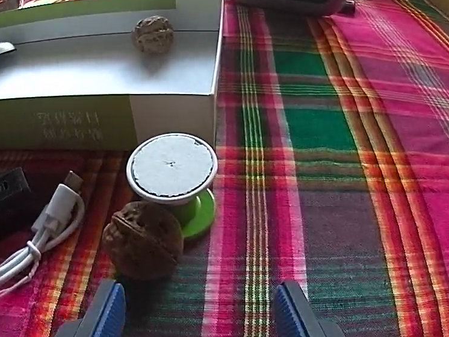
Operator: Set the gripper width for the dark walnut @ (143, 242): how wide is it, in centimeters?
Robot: 2.9
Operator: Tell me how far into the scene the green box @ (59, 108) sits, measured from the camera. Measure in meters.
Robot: 0.164
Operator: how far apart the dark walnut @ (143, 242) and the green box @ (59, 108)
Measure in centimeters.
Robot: 8.3
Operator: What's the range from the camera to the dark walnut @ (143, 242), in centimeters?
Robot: 12.6
